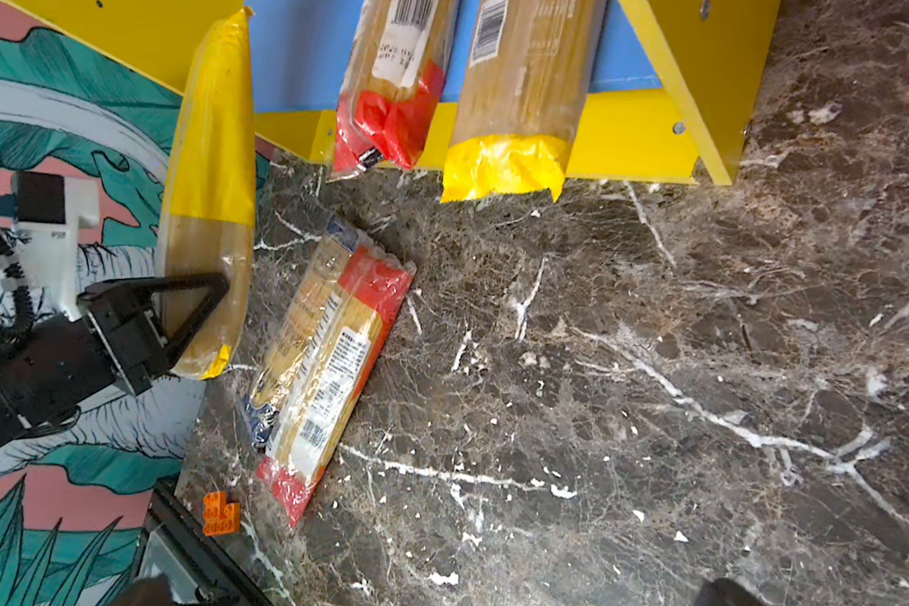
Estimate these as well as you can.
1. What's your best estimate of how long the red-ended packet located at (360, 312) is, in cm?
about 28.0 cm
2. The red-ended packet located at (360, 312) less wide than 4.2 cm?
no
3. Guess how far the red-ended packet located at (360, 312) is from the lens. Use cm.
about 53.3 cm
